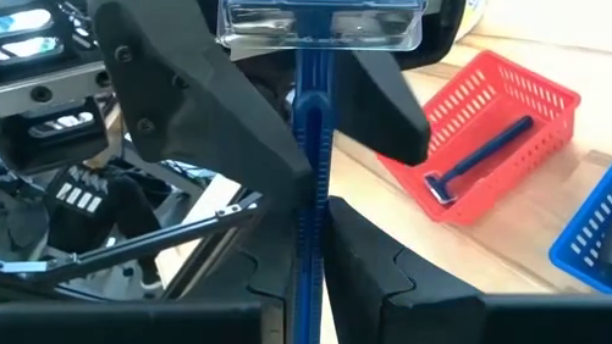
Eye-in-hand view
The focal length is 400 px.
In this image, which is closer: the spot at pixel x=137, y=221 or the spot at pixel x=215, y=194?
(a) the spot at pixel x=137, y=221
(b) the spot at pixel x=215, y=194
(b) the spot at pixel x=215, y=194
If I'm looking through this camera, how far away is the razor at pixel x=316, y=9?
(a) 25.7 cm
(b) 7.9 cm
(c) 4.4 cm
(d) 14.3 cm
(b) 7.9 cm
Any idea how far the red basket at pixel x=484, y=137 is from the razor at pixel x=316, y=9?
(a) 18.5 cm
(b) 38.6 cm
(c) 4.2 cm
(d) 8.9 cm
(b) 38.6 cm
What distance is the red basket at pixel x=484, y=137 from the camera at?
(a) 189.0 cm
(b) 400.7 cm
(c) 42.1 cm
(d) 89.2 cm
(c) 42.1 cm
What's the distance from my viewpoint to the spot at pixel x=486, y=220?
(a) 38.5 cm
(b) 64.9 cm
(a) 38.5 cm
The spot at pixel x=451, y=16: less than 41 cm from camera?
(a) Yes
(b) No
(a) Yes
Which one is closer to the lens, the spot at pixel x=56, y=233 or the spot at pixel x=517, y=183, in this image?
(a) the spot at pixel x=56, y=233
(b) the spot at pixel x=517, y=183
(b) the spot at pixel x=517, y=183
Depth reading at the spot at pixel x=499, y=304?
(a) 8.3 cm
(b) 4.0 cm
(b) 4.0 cm
